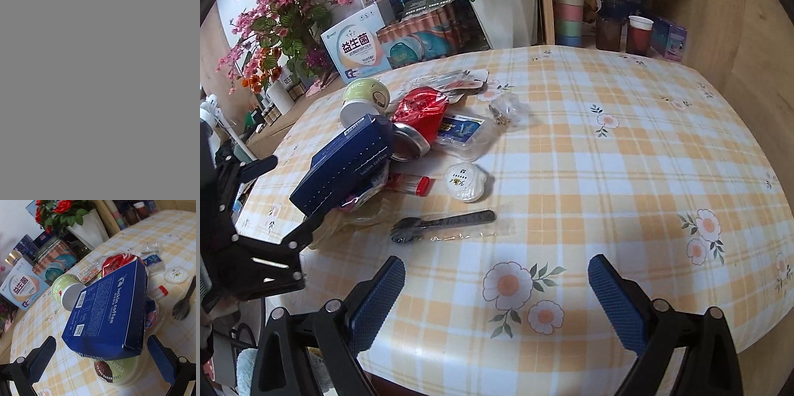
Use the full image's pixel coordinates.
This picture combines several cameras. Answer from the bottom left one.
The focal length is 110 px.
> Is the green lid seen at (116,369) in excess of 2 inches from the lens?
yes
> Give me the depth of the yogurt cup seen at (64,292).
9.5 inches
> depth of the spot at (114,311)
4.8 inches
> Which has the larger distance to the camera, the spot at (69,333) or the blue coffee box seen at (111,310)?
the spot at (69,333)
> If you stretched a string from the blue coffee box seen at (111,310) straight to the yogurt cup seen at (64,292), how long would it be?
5.6 inches
